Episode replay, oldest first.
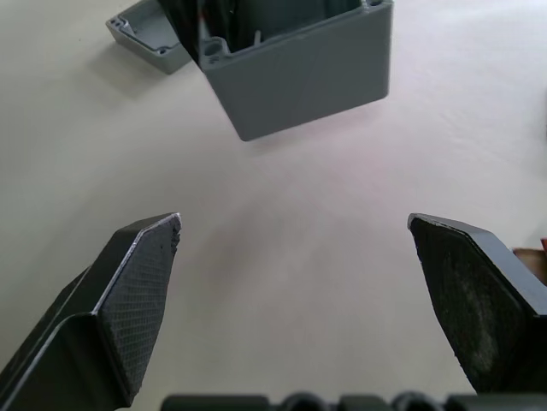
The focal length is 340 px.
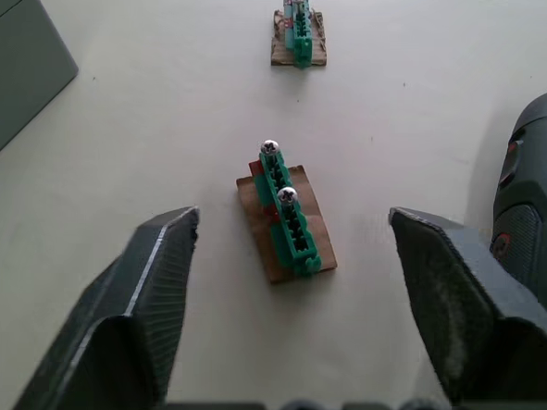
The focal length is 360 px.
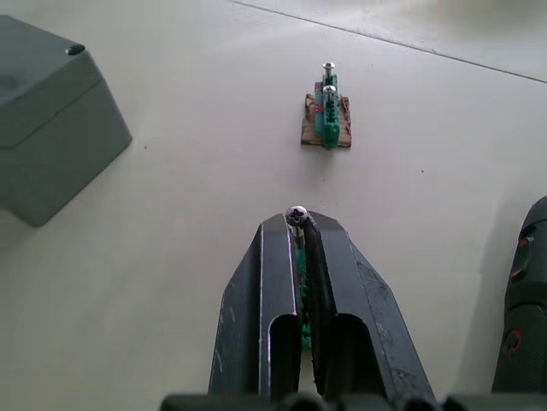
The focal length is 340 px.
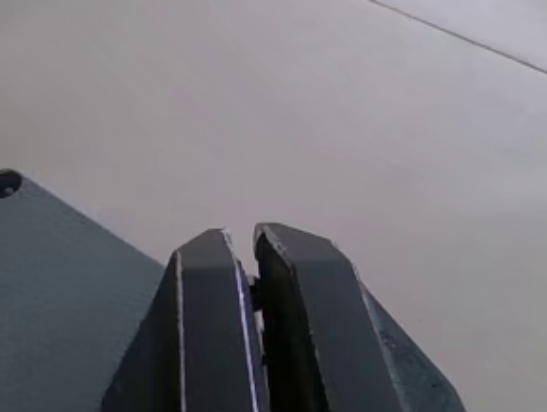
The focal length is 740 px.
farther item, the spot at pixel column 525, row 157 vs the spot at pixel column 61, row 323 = the spot at pixel column 525, row 157
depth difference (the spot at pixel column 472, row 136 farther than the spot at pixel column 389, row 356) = 15.9 centimetres
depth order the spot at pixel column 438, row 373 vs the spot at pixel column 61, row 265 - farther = the spot at pixel column 61, row 265
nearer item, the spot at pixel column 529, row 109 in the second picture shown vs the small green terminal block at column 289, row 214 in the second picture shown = the small green terminal block at column 289, row 214 in the second picture shown
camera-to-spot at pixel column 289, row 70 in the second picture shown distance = 16.8 centimetres
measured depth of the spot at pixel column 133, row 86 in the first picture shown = 23.2 centimetres
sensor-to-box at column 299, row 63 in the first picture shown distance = 10.1 centimetres
